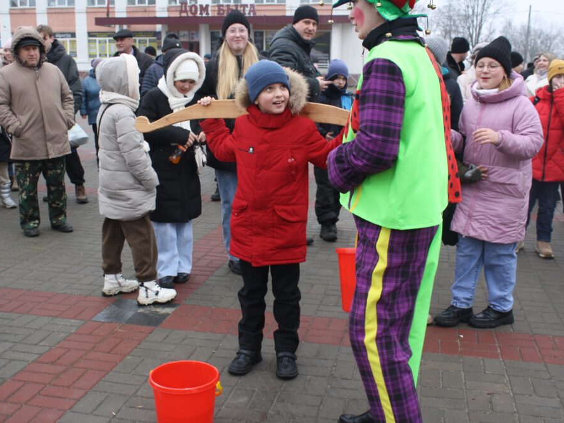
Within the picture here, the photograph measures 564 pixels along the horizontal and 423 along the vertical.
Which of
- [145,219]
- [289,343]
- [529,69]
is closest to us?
[289,343]

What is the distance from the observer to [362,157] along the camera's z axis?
8.77ft

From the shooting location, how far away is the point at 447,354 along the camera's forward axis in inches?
169

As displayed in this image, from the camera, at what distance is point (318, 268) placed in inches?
245

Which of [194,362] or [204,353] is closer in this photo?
[194,362]

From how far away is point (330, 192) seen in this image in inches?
280

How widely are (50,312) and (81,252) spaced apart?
67.7 inches

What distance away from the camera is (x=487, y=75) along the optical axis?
4.48 meters

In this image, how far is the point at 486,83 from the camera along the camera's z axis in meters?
4.51

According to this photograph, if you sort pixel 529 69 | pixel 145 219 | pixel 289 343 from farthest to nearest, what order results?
pixel 529 69 → pixel 145 219 → pixel 289 343

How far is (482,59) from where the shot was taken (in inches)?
177

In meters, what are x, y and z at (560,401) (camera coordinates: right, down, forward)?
(1.59, 1.08, 3.68)

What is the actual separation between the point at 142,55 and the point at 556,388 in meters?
8.08

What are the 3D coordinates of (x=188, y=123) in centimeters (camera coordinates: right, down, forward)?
(-78, -73, 529)

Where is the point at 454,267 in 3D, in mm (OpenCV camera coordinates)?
(1723, 561, 6433)

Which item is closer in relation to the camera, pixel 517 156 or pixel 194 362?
pixel 194 362

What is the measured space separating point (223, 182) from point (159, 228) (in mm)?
728

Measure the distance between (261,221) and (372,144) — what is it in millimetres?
1241

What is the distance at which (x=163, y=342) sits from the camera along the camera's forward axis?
442 centimetres

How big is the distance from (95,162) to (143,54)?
10.2 feet

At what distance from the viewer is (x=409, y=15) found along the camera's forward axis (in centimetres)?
276

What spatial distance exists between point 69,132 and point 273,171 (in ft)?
17.2

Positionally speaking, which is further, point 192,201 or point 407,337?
point 192,201
